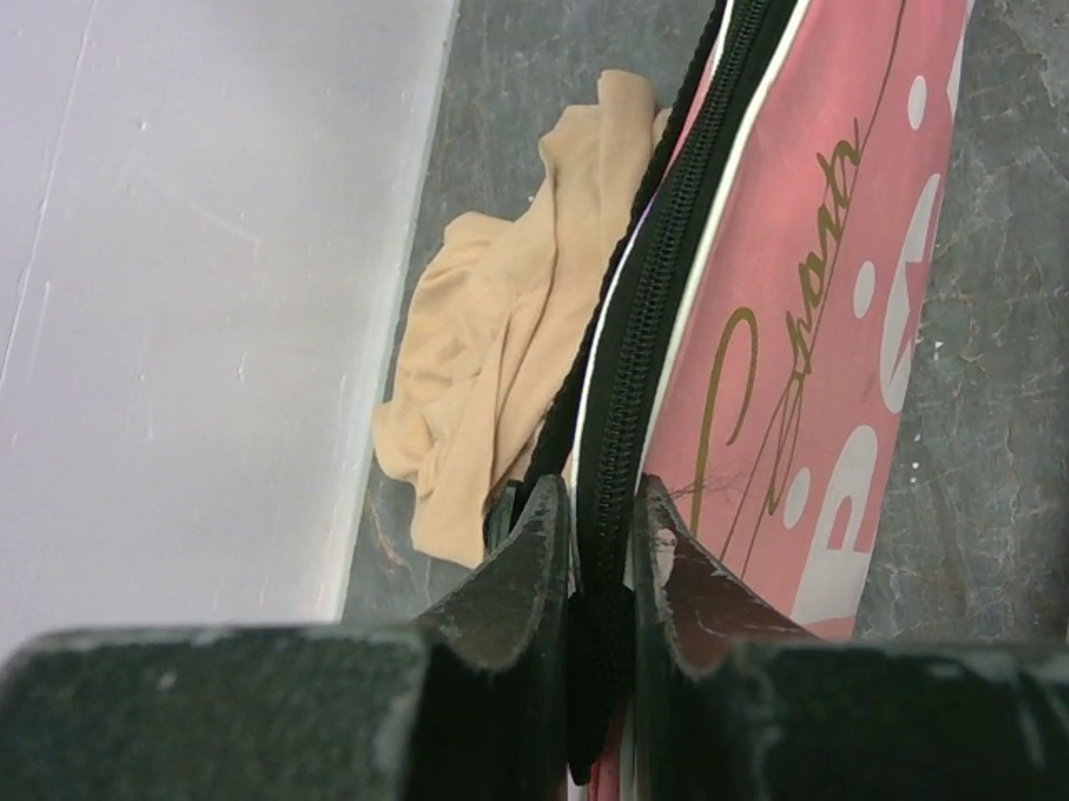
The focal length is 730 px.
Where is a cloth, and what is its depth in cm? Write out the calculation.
Position in the image: (508, 287)
Endpoints: (413, 522), (584, 106)
Span in the image = sqrt((584 - 413)^2 + (522 - 106)^2) = 450 px
Physical span: about 31.0 cm
Distance = focal length * physical span / span in the image = 730 * 31.0 / 450 = 50.3 cm
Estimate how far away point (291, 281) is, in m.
0.547
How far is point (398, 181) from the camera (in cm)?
61.1
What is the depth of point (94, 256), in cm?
44.2
